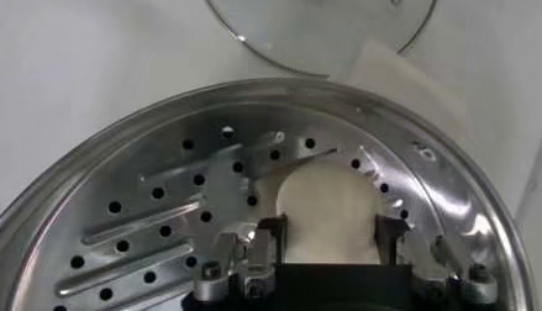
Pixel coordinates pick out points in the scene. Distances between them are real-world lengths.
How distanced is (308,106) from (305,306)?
0.12m

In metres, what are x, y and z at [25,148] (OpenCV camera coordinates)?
(-0.211, -0.007, 0.372)

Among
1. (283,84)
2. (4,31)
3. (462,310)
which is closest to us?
(462,310)

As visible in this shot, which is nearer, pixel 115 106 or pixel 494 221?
pixel 494 221

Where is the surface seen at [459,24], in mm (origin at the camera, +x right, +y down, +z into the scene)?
(220, -153, 441)

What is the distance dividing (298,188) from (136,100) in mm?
216

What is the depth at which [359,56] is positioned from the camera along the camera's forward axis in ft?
0.73

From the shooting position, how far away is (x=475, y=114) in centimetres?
45.2

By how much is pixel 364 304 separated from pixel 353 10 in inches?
13.59

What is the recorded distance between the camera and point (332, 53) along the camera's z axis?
0.41 meters

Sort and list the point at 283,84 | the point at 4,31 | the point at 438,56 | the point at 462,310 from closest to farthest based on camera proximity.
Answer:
1. the point at 462,310
2. the point at 283,84
3. the point at 4,31
4. the point at 438,56

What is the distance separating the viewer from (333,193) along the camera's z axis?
0.759 ft

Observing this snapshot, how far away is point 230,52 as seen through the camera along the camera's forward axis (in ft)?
1.30

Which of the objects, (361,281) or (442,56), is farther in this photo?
(442,56)

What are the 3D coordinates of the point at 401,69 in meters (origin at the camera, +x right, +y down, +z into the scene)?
(0.075, -0.049, 0.222)

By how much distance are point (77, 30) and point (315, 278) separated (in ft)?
1.08

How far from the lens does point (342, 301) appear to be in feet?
0.48

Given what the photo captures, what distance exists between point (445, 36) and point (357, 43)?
4.40 inches

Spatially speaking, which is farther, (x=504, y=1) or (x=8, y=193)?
(x=504, y=1)

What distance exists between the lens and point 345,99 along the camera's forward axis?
229 mm

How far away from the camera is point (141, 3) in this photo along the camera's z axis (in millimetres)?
381

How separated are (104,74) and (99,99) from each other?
2.3 centimetres

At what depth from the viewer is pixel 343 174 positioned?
23.3cm
